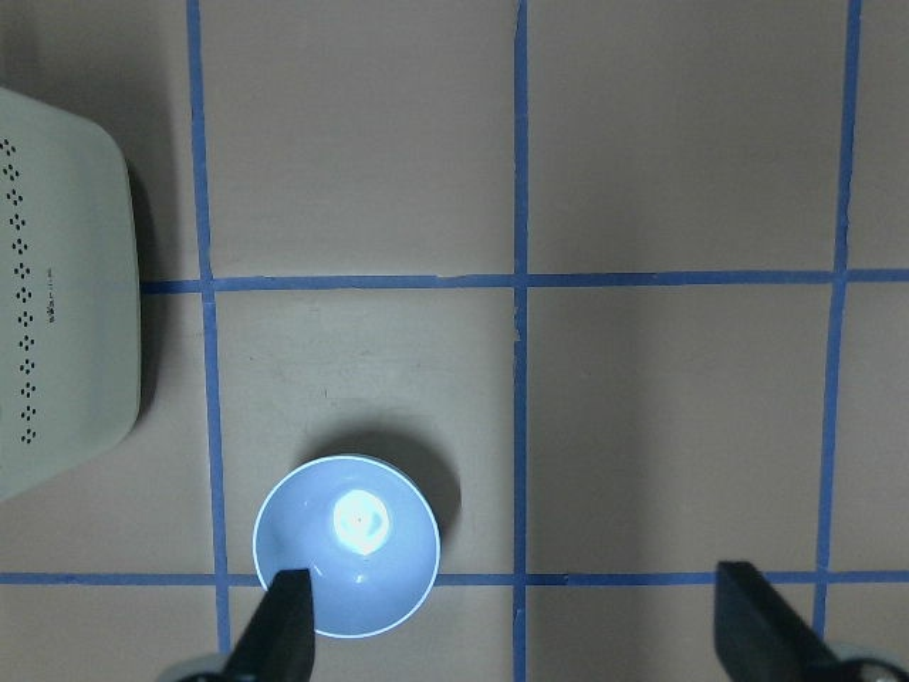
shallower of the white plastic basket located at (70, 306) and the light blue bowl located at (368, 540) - The white plastic basket
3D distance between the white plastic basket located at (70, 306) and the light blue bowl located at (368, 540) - 27.2 centimeters
